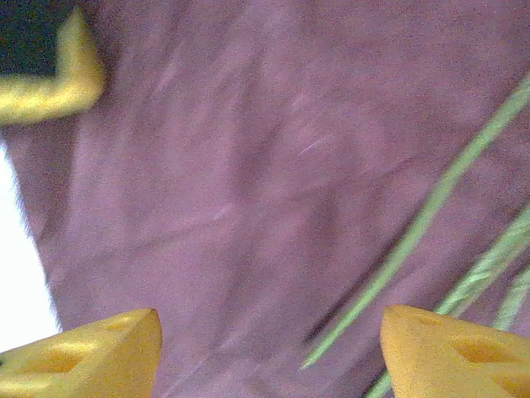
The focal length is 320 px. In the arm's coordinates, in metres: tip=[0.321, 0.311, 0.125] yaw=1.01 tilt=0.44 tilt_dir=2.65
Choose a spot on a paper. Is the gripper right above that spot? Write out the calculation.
Paper: pixel (23, 274)
Where the gripper would land: (275, 255)
Gap right in the image ≈ -0.166 m
Gap up in the image ≈ -0.011 m
Image right, in the arm's axes = (cos(yaw), sin(yaw)) = (cos(1.01), sin(1.01)) = (0.532, 0.847)
Image up, in the arm's axes = (-sin(yaw), cos(yaw)) = (-0.847, 0.532)
Move = gap right * image right + gap up * image up = -0.166 * (0.532, 0.847) + (-0.011) * (-0.847, 0.532) = (-0.079, -0.146) m
Goal = tip + move = (0.321, 0.311) + (-0.079, -0.146) = (0.242, 0.165) m
Distance to move = sqrt((-0.079)^2 + (-0.146)^2) = 0.166 m
Lined up (within 0.02 m)? 0.166 >= 0.02, so no
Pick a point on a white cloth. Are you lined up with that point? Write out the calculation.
White cloth: pixel (16, 249)
Where the gripper would land: (275, 255)
Gap right in the image ≈ -0.169 m
Gap up in the image ≈ 0.006 m
Image right, in the arm's axes = (cos(yaw), sin(yaw)) = (cos(1.01), sin(1.01)) = (0.532, 0.847)
Image up, in the arm's axes = (-sin(yaw), cos(yaw)) = (-0.847, 0.532)
Move = gap right * image right + gap up * image up = -0.169 * (0.532, 0.847) + 0.006 * (-0.847, 0.532) = (-0.095, -0.140) m
Goal = tip + move = (0.321, 0.311) + (-0.095, -0.140) = (0.226, 0.171) m
Distance to move = sqrt((-0.095)^2 + (-0.140)^2) = 0.169 m
Lined up (within 0.02 m)? 0.169 >= 0.02, so no
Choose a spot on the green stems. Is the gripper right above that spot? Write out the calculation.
Green stems: pixel (431, 211)
Where the gripper would land: (275, 255)
Gap right in the image ≈ 0.097 m
Gap up in the image ≈ 0.027 m
Image right, in the arm's axes = (cos(yaw), sin(yaw)) = (cos(1.01), sin(1.01)) = (0.532, 0.847)
Image up, in the arm's axes = (-sin(yaw), cos(yaw)) = (-0.847, 0.532)
Move = gap right * image right + gap up * image up = 0.097 * (0.532, 0.847) + 0.027 * (-0.847, 0.532) = (0.029, 0.097) m
Goal = tip + move = (0.321, 0.311) + (0.029, 0.097) = (0.350, 0.408) m
Distance to move = sqrt(0.029^2 + 0.097^2) = 0.101 m
Lined up (within 0.02 m)? 0.101 >= 0.02, so no
